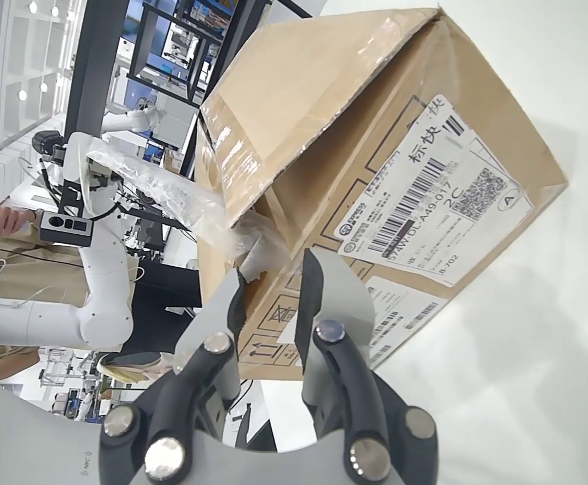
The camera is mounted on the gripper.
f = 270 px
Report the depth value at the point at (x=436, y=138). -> Roughly 5.0 inches.
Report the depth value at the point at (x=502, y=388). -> Roughly 7.0 inches.
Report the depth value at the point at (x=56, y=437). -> Roughly 13.9 inches.
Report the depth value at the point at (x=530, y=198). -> Roughly 6.8 inches.
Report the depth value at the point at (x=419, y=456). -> Roughly 2.3 inches.
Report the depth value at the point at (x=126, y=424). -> Roughly 2.5 inches.
